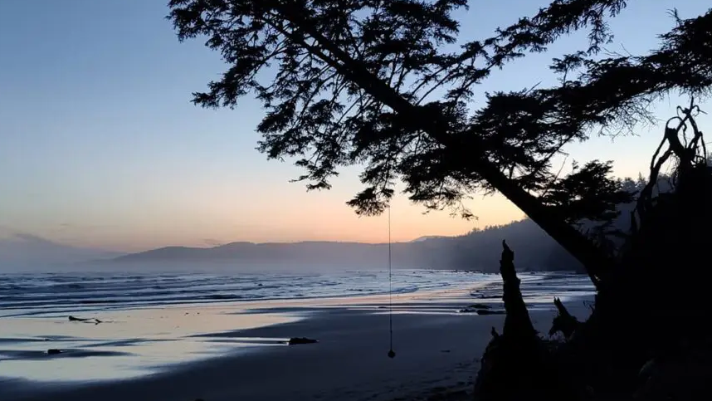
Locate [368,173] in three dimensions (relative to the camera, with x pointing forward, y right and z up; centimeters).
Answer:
(1070, 18, 42)

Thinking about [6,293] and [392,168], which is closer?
[392,168]

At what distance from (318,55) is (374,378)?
21.2 feet

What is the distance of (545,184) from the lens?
9661mm

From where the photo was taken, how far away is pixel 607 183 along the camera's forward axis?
31.0 ft

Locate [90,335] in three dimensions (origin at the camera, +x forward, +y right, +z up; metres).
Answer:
(21.53, -8.71, -4.45)

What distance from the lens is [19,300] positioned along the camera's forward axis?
128 feet

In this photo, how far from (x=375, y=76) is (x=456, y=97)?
4.34ft

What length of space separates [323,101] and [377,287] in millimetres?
50119

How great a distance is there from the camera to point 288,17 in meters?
10.3

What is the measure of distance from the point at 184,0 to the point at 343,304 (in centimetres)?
2856

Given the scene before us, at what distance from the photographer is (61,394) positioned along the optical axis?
11960mm

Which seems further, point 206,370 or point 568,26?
point 206,370

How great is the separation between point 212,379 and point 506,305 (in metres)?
8.74

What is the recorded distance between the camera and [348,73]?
10543 mm

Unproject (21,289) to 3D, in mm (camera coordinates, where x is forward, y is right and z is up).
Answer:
(50622, -26052, -6970)

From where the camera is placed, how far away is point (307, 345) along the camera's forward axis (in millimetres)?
18993

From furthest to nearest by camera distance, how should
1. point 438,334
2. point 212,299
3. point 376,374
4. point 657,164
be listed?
point 212,299 > point 438,334 > point 376,374 > point 657,164

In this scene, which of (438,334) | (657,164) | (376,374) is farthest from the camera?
(438,334)

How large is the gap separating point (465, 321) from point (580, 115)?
1789 cm

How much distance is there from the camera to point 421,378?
1329cm

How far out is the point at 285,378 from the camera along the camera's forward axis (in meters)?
13.6

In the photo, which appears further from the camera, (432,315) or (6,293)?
(6,293)
